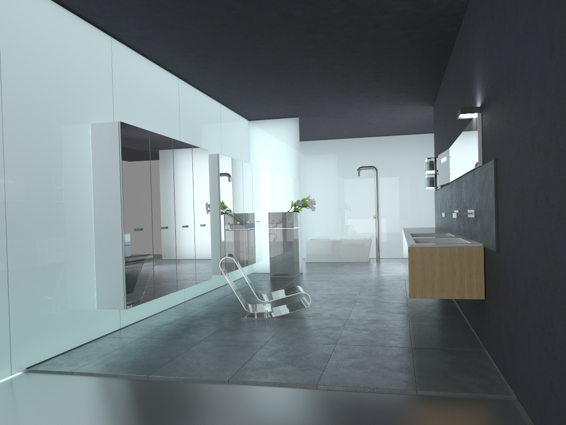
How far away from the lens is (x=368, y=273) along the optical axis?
38.1 ft

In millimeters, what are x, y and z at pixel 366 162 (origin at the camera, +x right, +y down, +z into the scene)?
(2592, -1875, 15271)

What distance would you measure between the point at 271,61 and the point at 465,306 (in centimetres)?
455

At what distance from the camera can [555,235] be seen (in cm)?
268

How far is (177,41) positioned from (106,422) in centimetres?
493

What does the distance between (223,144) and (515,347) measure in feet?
25.3

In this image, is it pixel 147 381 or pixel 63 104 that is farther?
pixel 63 104

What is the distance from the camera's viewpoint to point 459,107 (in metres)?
6.65

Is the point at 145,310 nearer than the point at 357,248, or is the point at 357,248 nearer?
the point at 145,310

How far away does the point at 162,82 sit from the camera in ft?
25.1

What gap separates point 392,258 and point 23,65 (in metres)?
12.1

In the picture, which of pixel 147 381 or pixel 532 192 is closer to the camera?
pixel 532 192

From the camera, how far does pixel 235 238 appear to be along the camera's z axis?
9.72m

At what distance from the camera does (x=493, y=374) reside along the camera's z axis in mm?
4249

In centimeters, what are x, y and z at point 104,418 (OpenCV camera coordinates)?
(-130, 142, 357)

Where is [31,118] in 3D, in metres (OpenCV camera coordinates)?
(-2.51, -1.05, 4.90)

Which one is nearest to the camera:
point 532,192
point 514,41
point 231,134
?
point 532,192

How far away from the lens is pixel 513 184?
3.64 metres

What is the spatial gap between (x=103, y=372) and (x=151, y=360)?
1.61ft

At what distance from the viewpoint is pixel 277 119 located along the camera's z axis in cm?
1196

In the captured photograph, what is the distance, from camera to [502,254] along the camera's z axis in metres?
4.07

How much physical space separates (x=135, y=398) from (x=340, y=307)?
403 cm

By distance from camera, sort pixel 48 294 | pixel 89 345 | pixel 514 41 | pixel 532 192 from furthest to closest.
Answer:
1. pixel 89 345
2. pixel 48 294
3. pixel 514 41
4. pixel 532 192
